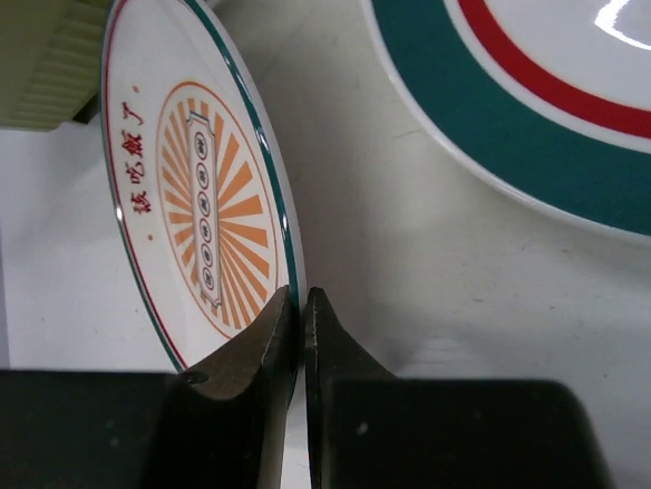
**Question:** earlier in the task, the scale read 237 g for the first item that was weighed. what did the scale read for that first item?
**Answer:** it read 237 g.

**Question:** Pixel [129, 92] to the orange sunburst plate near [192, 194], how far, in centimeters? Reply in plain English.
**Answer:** Around 6.5 centimetres.

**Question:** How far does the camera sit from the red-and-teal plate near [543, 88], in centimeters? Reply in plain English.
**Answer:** It's 10.7 centimetres away.

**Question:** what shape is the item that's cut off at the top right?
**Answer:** it looks round, with curved bands around its rim.

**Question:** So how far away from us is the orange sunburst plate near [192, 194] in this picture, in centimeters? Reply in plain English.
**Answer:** It's roughly 22.3 centimetres from the lens.

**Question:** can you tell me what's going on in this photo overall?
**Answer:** a dark gripper is holding a decorated plate by its edge, tilted up over a pale surface. another plate with teal and red bands is partly visible at the top right. there's also a ribbed olive-green object in the top left corner.

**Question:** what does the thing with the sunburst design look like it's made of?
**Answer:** it looks like glossy ceramic or a hard plastic like melamine.

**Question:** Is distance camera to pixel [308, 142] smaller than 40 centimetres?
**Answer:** Yes

